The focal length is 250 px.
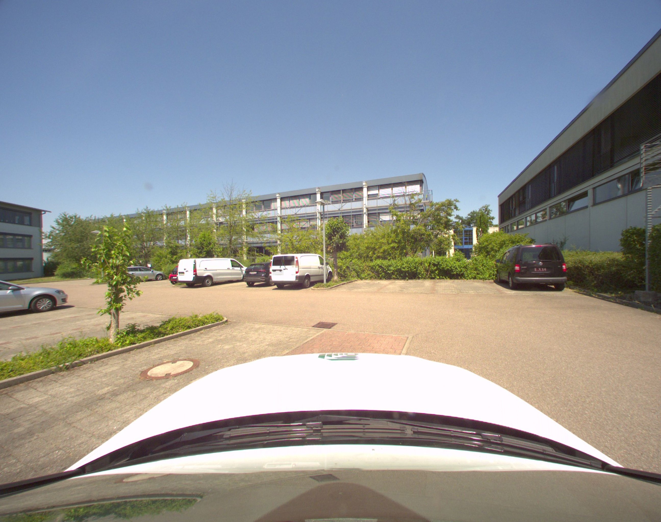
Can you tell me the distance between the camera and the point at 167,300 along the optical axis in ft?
36.7

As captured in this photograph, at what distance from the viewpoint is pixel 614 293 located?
7.77 metres

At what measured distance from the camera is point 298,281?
12791 mm

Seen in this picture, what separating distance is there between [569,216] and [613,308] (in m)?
12.8

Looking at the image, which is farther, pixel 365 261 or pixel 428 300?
pixel 365 261

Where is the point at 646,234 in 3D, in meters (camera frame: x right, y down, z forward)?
(8.54, -0.67, 6.78)

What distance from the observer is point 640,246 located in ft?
23.4

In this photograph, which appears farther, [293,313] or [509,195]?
[509,195]

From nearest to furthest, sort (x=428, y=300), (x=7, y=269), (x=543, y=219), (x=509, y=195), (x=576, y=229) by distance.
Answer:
(x=428, y=300)
(x=576, y=229)
(x=543, y=219)
(x=509, y=195)
(x=7, y=269)

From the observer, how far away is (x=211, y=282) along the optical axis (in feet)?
54.2

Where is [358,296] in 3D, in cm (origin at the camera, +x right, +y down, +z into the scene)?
(94, 148, 1013)

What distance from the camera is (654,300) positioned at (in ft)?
21.3

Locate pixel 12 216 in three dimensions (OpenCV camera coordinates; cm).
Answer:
(-4267, -567, 3268)

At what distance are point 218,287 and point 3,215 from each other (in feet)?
128

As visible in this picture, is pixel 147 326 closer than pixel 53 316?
Yes

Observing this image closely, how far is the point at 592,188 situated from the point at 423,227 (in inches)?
358

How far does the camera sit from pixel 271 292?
12.1 metres

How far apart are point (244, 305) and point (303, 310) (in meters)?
2.61

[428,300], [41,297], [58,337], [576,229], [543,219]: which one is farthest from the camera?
[543,219]

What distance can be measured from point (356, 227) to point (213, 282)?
17.3m

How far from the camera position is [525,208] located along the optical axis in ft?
81.3

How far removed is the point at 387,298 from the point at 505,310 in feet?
12.1

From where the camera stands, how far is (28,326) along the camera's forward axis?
721 centimetres
